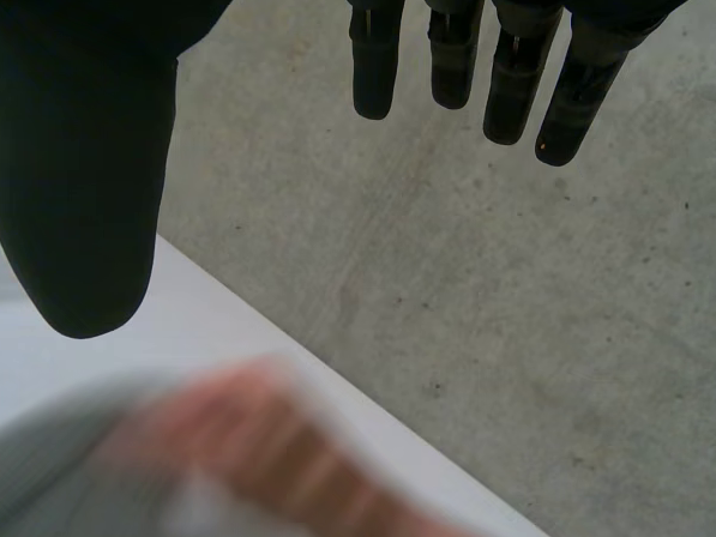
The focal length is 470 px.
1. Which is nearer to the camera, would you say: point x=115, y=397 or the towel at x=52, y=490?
The towel at x=52, y=490.
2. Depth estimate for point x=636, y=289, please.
The depth is 22.7 inches.
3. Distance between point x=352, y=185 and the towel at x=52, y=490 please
Best guess: 20.6 inches.
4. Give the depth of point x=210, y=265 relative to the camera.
It's roughly 32.9 inches from the lens.
